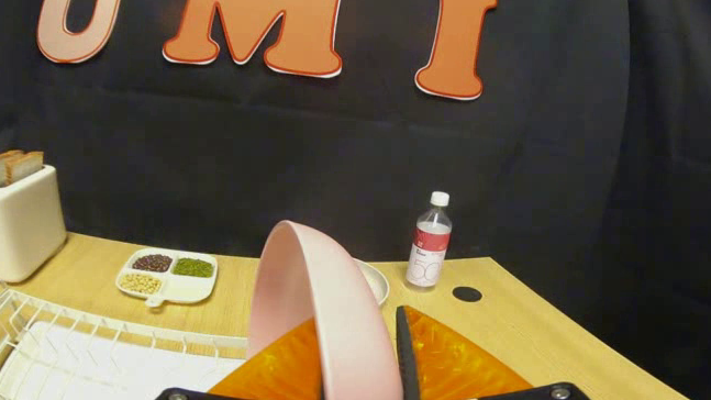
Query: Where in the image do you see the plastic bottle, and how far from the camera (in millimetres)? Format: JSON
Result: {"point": [430, 241], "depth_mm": 551}
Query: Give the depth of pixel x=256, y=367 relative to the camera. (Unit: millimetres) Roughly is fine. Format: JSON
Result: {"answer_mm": 102}
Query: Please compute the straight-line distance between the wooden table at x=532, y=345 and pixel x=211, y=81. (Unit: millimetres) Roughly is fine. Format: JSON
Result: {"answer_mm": 713}
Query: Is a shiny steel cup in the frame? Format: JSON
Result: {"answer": false}
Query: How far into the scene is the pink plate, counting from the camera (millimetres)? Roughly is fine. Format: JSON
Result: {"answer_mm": 104}
